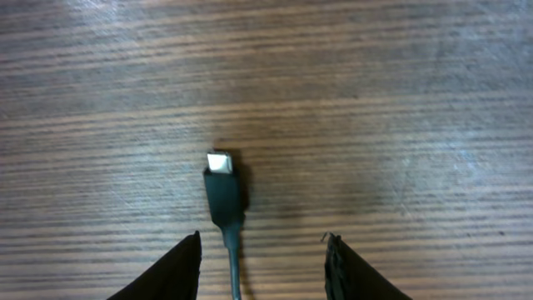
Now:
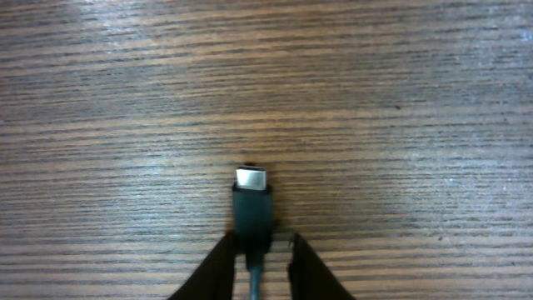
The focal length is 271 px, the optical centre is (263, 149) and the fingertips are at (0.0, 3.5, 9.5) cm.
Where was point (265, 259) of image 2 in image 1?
[242, 236]
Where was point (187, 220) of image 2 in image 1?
[175, 202]
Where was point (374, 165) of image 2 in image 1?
[338, 149]
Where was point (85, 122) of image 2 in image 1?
[79, 116]
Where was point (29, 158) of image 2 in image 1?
[30, 149]
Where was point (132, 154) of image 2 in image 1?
[123, 143]
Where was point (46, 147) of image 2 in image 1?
[45, 138]
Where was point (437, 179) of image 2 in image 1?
[396, 160]
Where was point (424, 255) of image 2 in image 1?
[389, 229]
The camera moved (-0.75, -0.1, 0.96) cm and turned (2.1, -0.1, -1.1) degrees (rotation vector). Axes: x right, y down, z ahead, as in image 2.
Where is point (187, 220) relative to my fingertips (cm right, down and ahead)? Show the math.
Match in image 1: (175, 202)
Lens distortion: small
Corrected for the turn = (175, 202) rotated by (-2.1, 0.1, 1.1) degrees = (174, 211)
Parallax in x = 174 − 187 = -13 px
Pixels from centre = 174 − 263 = -89 px
Depth = (focal length × move right − pixels from centre × move ahead) ÷ parallax = (271 × (-0.75) − (-89) × 0.96) ÷ (-13) = (-203.25 − (-85.44)) ÷ (-13) = -117.81 ÷ (-13) = 9.1 cm
Right of the camera = (x − centre x) × depth ÷ focal length = (187 − 263) × 9.1 ÷ 271 = -2.6 cm
Down from the camera = (y − centre y) × depth ÷ focal length = (220 − 149) × 9.1 ÷ 271 = 2.4 cm
Offset = (right, down, depth) − fingertips = (-2.6, 2.4, 9.1) − (0.0, 3.5, 9.5) = (-2.6, -1.1, -0.4) cm
Between the fingers? maybe
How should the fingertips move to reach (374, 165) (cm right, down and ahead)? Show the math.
Match in image 1: (338, 149)
Lens distortion: small
Corrected for the turn = (338, 149) rotated by (-2.1, 0.1, 1.1) degrees = (338, 160)
Parallax in x = 338 − 374 = -36 px
Pixels from centre = 338 − 263 = 75 px
Depth = (focal length × move right − pixels from centre × move ahead) ÷ parallax = (271 × (-0.75) − 75 × 0.96) ÷ (-36) = (-203.25 − 72) ÷ (-36) = -275.25 ÷ (-36) = 7.6 cm
Right of the camera = (x − centre x) × depth ÷ focal length = (374 − 263) × 7.6 ÷ 271 = 3.1 cm
Down from the camera = (y − centre y) × depth ÷ focal length = (165 − 149) × 7.6 ÷ 271 = 0.4 cm
Offset = (right, down, depth) − fingertips = (3.1, 0.4, 7.6) − (0.0, 3.5, 9.5) = (3.1, -3.1, -1.9) cm
Between the fingers? no
